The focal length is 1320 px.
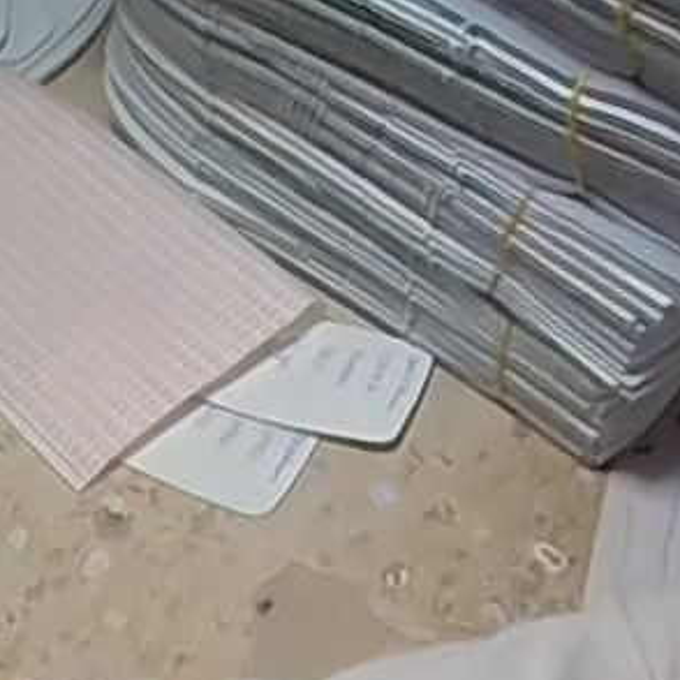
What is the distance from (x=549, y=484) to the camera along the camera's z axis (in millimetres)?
451

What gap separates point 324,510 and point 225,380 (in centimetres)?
6.1

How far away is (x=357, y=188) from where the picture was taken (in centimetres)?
46.0

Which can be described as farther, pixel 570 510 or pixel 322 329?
pixel 322 329

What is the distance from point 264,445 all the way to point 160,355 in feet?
0.170

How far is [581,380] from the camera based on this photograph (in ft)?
1.383

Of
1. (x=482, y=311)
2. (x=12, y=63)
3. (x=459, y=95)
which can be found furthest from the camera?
(x=12, y=63)

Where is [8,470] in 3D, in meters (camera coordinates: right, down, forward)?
(-0.114, 0.045, 0.451)

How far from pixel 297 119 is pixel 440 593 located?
0.549 feet

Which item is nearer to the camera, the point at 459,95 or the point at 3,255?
the point at 459,95

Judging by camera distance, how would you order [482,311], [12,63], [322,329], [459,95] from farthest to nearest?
1. [12,63]
2. [322,329]
3. [482,311]
4. [459,95]

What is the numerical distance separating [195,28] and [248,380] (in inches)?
5.01

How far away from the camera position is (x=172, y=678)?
40.3cm

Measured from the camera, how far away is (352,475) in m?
0.452

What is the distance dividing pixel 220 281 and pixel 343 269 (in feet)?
0.152

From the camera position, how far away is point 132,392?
466 millimetres

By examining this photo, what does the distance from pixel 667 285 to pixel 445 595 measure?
0.395 feet

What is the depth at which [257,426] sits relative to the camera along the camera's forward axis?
462 millimetres

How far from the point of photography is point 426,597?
1.383 ft

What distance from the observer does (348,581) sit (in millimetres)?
427

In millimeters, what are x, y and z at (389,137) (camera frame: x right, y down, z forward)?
(16, -66, 428)

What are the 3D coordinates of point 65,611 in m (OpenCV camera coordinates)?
(-0.086, 0.085, 0.416)
